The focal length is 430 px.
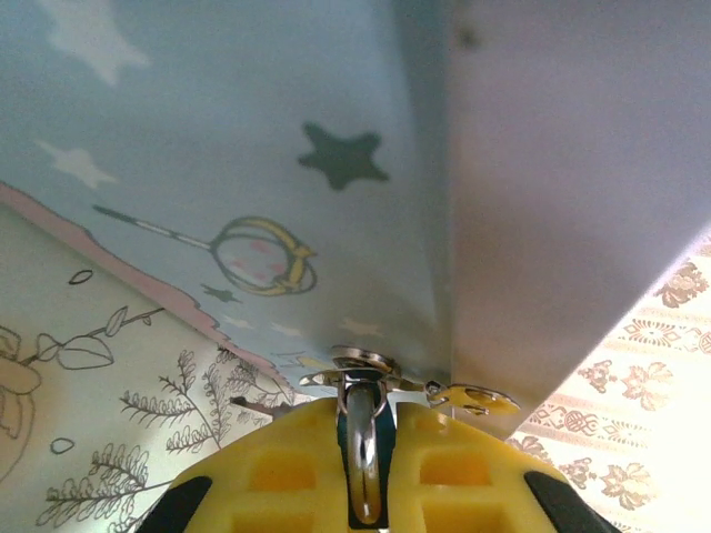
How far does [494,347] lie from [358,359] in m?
0.03

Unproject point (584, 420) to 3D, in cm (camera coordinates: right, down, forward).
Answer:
(31.2, 21.2, 59.4)

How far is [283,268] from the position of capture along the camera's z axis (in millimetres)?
60

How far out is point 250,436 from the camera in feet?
0.25

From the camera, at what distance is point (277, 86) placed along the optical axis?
0.04 metres

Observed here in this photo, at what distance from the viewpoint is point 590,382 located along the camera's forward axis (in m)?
0.59

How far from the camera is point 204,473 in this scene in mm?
65

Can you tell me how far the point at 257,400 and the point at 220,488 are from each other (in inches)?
3.25

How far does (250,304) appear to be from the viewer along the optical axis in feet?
0.25

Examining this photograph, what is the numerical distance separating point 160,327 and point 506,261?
7.6 cm

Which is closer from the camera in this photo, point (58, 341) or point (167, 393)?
point (58, 341)

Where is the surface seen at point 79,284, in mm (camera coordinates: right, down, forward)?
(-48, 3, 73)

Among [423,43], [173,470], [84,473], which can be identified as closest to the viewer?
[423,43]

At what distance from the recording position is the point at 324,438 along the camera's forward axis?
0.07 metres

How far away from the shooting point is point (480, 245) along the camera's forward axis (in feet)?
0.16

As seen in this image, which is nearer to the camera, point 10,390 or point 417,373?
point 10,390

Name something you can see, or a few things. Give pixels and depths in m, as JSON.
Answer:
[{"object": "padlock", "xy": [363, 450], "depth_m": 0.070}, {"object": "pale blue cartoon tin", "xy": [223, 133], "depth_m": 0.040}]
